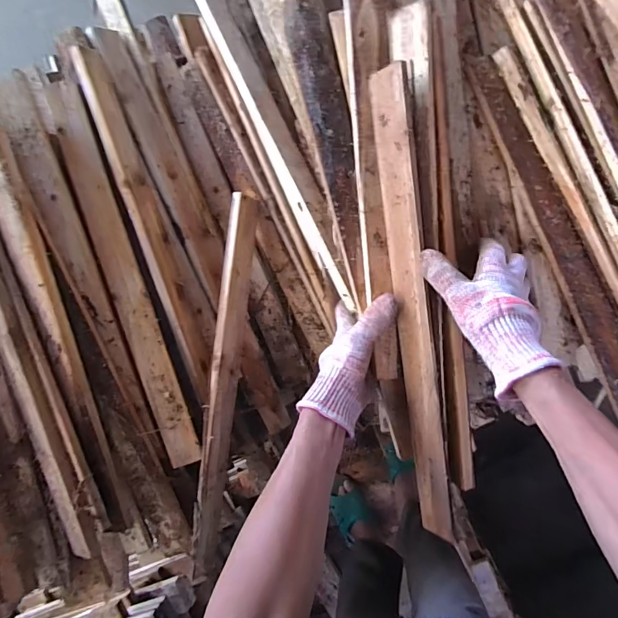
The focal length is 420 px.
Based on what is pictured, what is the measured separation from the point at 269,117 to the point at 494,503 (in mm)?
1627

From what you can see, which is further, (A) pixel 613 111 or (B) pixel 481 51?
(B) pixel 481 51

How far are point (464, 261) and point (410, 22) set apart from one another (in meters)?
0.243

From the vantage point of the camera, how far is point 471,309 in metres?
0.382

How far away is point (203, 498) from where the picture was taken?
1.752 feet

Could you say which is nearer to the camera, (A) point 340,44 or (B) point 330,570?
(A) point 340,44

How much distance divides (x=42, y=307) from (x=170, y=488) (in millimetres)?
274

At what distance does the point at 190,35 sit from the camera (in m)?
0.583

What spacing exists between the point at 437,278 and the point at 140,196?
1.244 ft

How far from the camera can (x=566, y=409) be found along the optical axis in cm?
32.8

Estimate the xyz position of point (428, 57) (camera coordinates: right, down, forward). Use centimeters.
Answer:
(11.6, -24.4, 40.6)

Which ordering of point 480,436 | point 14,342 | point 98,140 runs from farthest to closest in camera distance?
1. point 480,436
2. point 98,140
3. point 14,342

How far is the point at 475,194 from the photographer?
48.6 centimetres

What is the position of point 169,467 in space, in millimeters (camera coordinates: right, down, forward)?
(-182, 207, 547)

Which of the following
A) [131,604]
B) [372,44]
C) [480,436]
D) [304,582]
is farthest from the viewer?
[480,436]

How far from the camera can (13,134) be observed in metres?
0.490

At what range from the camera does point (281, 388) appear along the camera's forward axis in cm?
62.9

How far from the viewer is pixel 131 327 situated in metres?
0.528

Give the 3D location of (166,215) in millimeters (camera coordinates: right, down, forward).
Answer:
(-191, -125, 562)

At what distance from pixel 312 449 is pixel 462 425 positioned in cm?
16.8

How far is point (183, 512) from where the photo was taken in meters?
0.543

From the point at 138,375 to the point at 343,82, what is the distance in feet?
1.387

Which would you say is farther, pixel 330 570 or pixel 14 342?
pixel 330 570
